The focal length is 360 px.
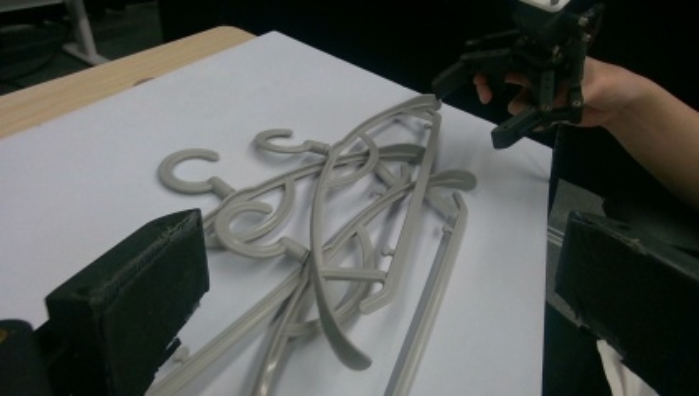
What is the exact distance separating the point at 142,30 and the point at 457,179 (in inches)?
84.97

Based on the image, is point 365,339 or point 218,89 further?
point 218,89

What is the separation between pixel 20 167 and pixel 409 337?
14.19 inches

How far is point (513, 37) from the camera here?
357mm

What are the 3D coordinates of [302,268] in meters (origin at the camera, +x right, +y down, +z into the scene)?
(-0.038, 0.056, 0.288)

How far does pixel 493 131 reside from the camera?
0.997 ft

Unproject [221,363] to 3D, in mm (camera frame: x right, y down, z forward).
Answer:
(-84, 109, 234)

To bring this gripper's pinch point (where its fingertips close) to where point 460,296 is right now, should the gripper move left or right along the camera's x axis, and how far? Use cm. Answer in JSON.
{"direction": "right", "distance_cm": 8.8}

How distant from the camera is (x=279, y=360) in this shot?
0.24 meters

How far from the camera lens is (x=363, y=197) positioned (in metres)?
0.38

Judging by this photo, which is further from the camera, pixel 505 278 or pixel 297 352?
pixel 505 278

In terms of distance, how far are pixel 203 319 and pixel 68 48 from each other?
2.00 meters

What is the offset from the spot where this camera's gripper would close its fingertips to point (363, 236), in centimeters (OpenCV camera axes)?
(0.3, 2.7, 20.7)

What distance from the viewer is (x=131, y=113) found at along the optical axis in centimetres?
39.2

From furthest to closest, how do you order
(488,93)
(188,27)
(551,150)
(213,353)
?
1. (188,27)
2. (551,150)
3. (488,93)
4. (213,353)

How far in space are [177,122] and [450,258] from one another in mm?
326

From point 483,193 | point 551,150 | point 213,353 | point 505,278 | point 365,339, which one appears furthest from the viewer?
point 551,150

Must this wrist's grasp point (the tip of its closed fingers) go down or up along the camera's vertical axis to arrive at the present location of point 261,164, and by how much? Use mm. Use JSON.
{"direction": "up", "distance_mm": 44}

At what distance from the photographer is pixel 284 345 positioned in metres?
0.25

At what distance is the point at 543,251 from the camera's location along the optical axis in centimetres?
38.0

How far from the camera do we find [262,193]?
0.35 meters

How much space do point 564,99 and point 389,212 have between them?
0.19 meters

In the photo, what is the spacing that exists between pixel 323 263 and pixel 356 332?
0.199 feet

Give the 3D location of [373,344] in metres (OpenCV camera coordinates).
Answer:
(0.018, 0.109, 0.267)

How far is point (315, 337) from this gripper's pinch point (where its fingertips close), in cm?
17.7

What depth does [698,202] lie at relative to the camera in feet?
1.37

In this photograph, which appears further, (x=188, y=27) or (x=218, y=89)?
(x=188, y=27)
